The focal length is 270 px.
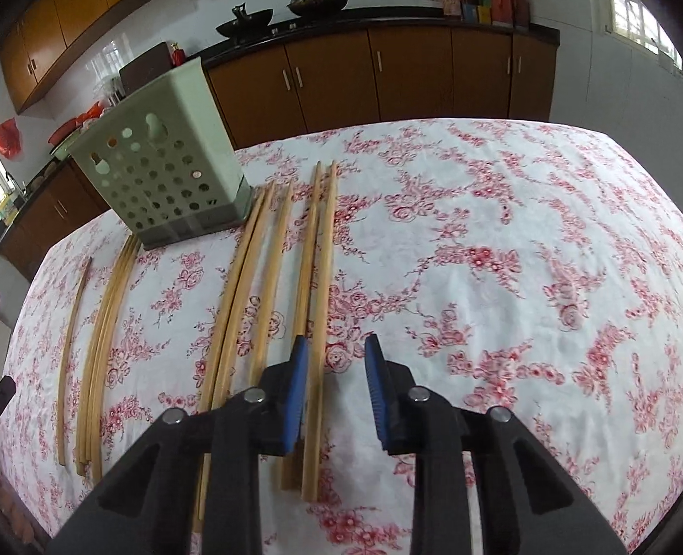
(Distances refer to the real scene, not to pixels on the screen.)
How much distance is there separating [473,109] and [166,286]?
159.4cm

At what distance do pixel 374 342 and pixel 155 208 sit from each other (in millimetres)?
211

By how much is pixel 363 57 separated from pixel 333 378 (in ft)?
4.34

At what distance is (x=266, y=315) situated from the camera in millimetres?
157

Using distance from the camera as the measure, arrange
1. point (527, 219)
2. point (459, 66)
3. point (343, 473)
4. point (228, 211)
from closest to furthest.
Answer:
1. point (343, 473)
2. point (527, 219)
3. point (228, 211)
4. point (459, 66)

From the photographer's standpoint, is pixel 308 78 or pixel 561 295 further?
pixel 308 78

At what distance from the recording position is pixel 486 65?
0.93 meters

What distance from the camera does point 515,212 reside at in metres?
0.18

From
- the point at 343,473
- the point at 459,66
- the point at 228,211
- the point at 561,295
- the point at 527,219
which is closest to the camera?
the point at 343,473

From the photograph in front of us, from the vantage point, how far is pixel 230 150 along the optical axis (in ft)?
0.66

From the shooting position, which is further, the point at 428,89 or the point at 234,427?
the point at 428,89

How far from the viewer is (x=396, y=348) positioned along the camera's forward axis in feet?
0.45

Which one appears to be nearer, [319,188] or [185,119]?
[185,119]

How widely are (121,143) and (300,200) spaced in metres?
0.16

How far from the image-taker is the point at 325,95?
1.08 m

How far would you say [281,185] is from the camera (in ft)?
0.80

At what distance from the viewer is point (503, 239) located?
168 mm

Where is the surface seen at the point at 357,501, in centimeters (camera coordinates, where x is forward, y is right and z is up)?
(9.2, 0.8, -10.2)

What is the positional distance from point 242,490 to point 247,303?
135mm

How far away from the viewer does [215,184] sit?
0.608 feet

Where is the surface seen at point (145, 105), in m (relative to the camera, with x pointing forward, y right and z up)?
(0.116, -0.128, 0.112)

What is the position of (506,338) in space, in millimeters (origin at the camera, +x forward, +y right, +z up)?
(126, 90, -33)

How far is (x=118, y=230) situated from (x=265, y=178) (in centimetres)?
22.1
